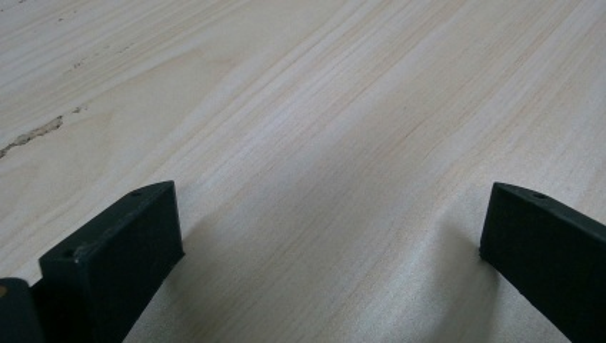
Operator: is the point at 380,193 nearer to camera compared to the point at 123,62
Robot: Yes
